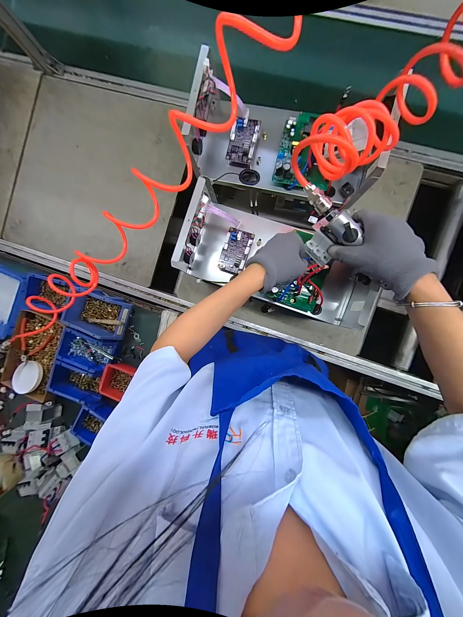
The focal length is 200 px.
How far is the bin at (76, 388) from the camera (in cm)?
63.9
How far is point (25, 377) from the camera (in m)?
0.628
